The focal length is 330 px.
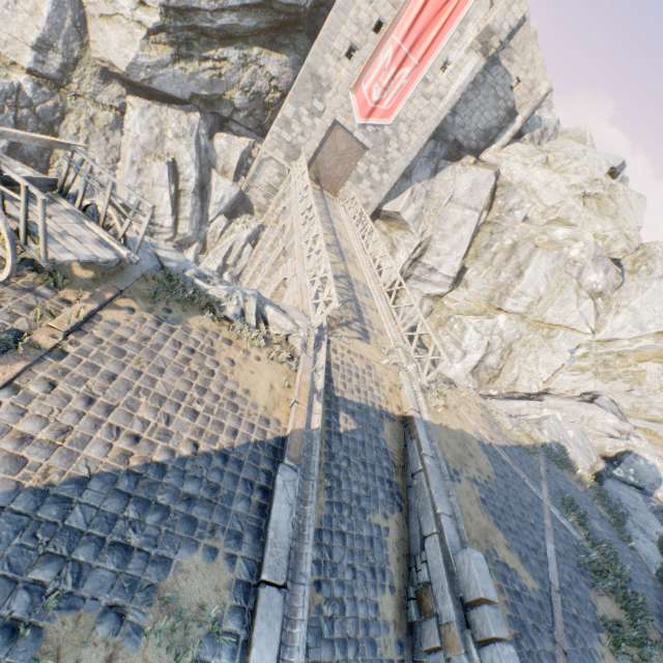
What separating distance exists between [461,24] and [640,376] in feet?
78.2

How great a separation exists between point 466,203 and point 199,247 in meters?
20.2

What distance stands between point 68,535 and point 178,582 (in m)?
1.26

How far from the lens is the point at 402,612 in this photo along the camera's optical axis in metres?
6.13

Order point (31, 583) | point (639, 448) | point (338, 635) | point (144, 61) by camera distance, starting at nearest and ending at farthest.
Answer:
1. point (31, 583)
2. point (338, 635)
3. point (639, 448)
4. point (144, 61)

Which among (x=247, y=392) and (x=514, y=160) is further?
(x=514, y=160)

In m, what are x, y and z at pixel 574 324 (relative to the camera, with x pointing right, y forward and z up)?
(16.17, 22.06, 0.45)

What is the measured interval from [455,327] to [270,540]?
75.9 feet

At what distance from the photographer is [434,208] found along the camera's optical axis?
2603cm

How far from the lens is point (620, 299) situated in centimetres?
2212

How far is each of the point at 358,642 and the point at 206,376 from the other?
506cm

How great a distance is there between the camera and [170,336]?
6.09 metres

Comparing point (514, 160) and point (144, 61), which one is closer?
point (144, 61)

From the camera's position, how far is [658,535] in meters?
12.9

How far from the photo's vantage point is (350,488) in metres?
7.00

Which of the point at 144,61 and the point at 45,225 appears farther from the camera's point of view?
the point at 144,61

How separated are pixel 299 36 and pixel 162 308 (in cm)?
2283

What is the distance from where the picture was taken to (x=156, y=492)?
419 centimetres

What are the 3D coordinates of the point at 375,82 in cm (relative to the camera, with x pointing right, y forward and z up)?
(271, 2039, 1532)

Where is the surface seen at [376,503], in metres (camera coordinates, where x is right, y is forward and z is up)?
(0.98, 7.18, -3.74)

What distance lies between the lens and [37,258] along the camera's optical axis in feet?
14.6

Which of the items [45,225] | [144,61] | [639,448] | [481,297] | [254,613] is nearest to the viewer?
[254,613]

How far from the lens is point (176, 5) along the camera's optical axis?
1698 cm
